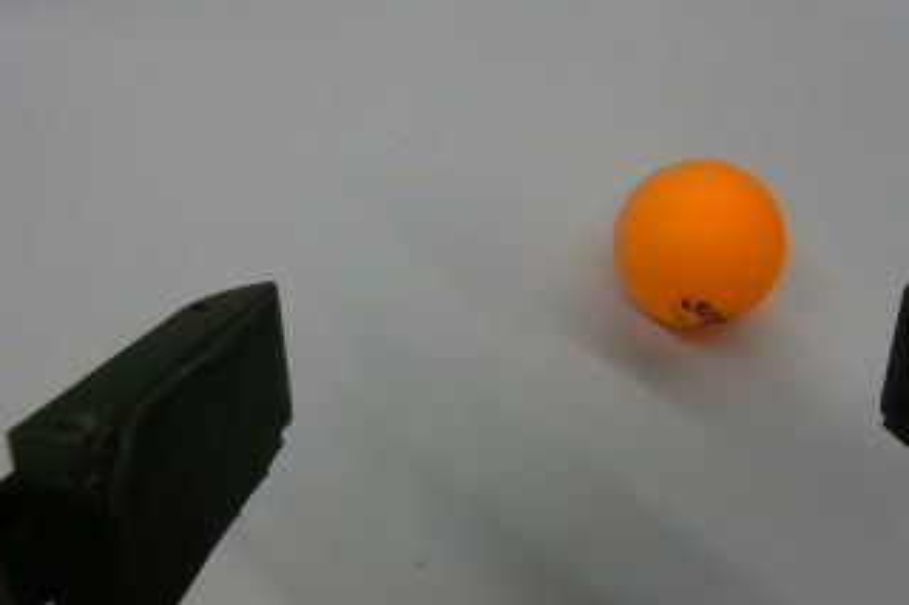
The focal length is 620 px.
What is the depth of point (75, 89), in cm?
20.8
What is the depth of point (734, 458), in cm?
14.1
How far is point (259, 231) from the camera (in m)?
0.176
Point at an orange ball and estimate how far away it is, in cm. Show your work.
Position in the image: (700, 231)
Opposite edges: (614, 242), (785, 242)
Apparent size = 785 - 614 = 171 px
Real size ≈ 3.8 cm
Distance = focal length · real size / apparent size = 620 · 3.8 / 171 = 13.8 cm
